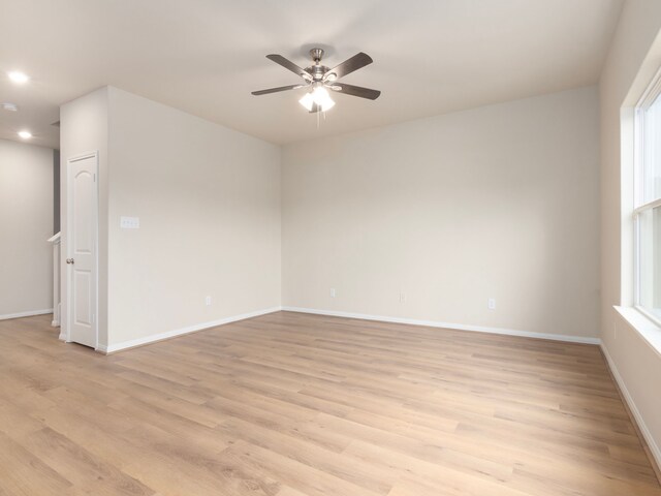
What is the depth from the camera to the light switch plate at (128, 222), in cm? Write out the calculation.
Opposite edges: (120, 222), (140, 223)
True span across the view: about 21.4 cm
Span in pixels = sqrt((140 - 120)^2 + (223 - 222)^2) = 20 px
Focal length: about 360 px
Depth = focal length * true span / span in pixels = 360 * 21.4 / 20 = 385.2 cm
